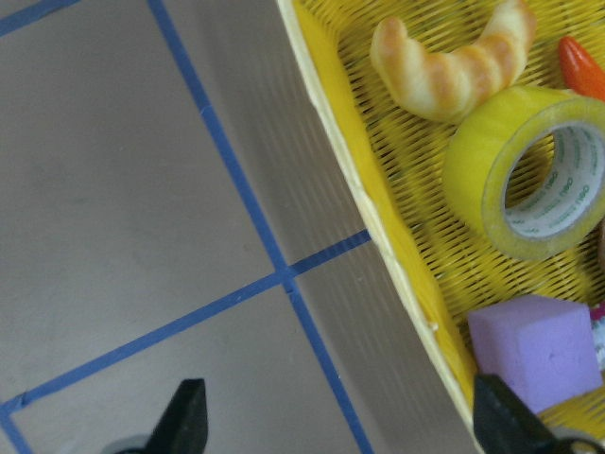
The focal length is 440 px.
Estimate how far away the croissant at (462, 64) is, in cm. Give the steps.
True span ≈ 10.2 cm
Opposite edges: (381, 76), (527, 55)
Apparent span = √((527 − 381)² + (76 − 55)²) = 148 px
Depth = focal length × true span / apparent span = 440 × 10.2 / 148 = 30.3 cm
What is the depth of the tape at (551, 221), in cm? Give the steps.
True span ≈ 11.4 cm
Opposite edges: (523, 87), (523, 258)
Apparent span = 258 − 87 = 171 px
Depth = focal length × true span / apparent span = 440 × 11.4 / 171 = 29.3 cm
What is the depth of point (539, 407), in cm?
29.6
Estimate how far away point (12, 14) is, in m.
0.287
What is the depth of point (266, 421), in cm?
35.7
